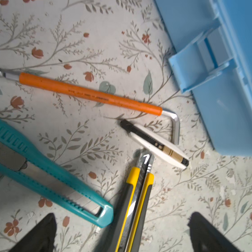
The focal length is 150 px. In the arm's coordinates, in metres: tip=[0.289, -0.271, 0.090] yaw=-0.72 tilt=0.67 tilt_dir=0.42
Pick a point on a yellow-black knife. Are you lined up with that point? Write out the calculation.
Yellow-black knife: pixel (137, 198)
Going straight down, the gripper lands at: (100, 195)
Error right in the image ≈ 0.042 m
Error up in the image ≈ -0.006 m
Image right, in the arm's axes = (cos(yaw), sin(yaw)) = (cos(-0.72), sin(-0.72)) = (0.752, -0.659)
Image up, in the arm's axes = (-sin(yaw), cos(yaw)) = (0.659, 0.752)
Move = error right · image right + error up · image up = 0.042 · (0.752, -0.659) + (-0.006) · (0.659, 0.752) = (0.028, -0.032) m
Target = tip + move = (0.289, -0.271) + (0.028, -0.032) = (0.317, -0.303) m
Length of the move = √(0.028² + (-0.032)²) = 0.043 m
Lined up (within 0.02 m)? 0.043 ≥ 0.02, so no
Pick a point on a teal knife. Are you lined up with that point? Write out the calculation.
Teal knife: pixel (37, 168)
Going straight down, the gripper lands at: (100, 195)
Error right in the image ≈ -0.060 m
Error up in the image ≈ 0.029 m
Image right, in the arm's axes = (cos(yaw), sin(yaw)) = (cos(-0.72), sin(-0.72)) = (0.752, -0.659)
Image up, in the arm's axes = (-sin(yaw), cos(yaw)) = (0.659, 0.752)
Move = error right · image right + error up · image up = -0.060 · (0.752, -0.659) + 0.029 · (0.659, 0.752) = (-0.026, 0.061) m
Target = tip + move = (0.289, -0.271) + (-0.026, 0.061) = (0.263, -0.210) m
Length of the move = √((-0.026)² + 0.061²) = 0.066 m
Lined up (within 0.02 m)? 0.066 ≥ 0.02, so no
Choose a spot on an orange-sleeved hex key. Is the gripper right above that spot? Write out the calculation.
Orange-sleeved hex key: pixel (89, 93)
Going straight down, the gripper lands at: (100, 195)
Error right in the image ≈ -0.015 m
Error up in the image ≈ 0.102 m
Image right, in the arm's axes = (cos(yaw), sin(yaw)) = (cos(-0.72), sin(-0.72)) = (0.752, -0.659)
Image up, in the arm's axes = (-sin(yaw), cos(yaw)) = (0.659, 0.752)
Move = error right · image right + error up · image up = -0.015 · (0.752, -0.659) + 0.102 · (0.659, 0.752) = (0.056, 0.087) m
Target = tip + move = (0.289, -0.271) + (0.056, 0.087) = (0.345, -0.184) m
Length of the move = √(0.056² + 0.087²) = 0.103 m
Lined up (within 0.02 m)? 0.103 ≥ 0.02, so no
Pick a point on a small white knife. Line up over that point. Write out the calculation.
Small white knife: pixel (156, 144)
Going straight down, the gripper lands at: (100, 195)
Error right in the image ≈ 0.069 m
Error up in the image ≈ 0.052 m
Image right, in the arm's axes = (cos(yaw), sin(yaw)) = (cos(-0.72), sin(-0.72)) = (0.752, -0.659)
Image up, in the arm's axes = (-sin(yaw), cos(yaw)) = (0.659, 0.752)
Move = error right · image right + error up · image up = 0.069 · (0.752, -0.659) + 0.052 · (0.659, 0.752) = (0.086, -0.006) m
Target = tip + move = (0.289, -0.271) + (0.086, -0.006) = (0.375, -0.277) m
Length of the move = √(0.086² + (-0.006)²) = 0.086 m
Lined up before the move (within 0.02 m)? 0.086 ≥ 0.02, so no
